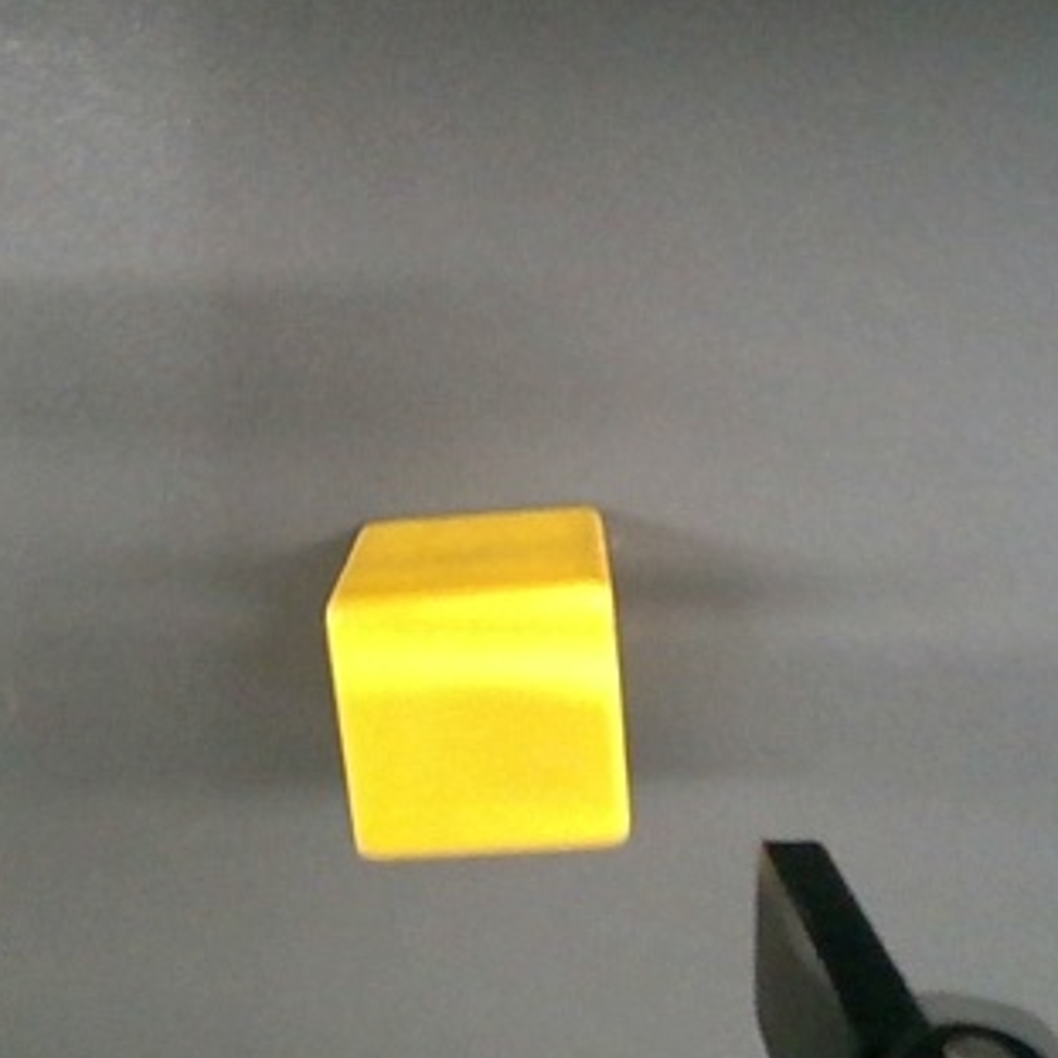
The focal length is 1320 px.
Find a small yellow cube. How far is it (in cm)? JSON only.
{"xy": [471, 624], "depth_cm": 22.6}
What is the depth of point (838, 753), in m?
0.28
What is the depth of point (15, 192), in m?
0.26
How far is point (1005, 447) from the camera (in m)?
0.26
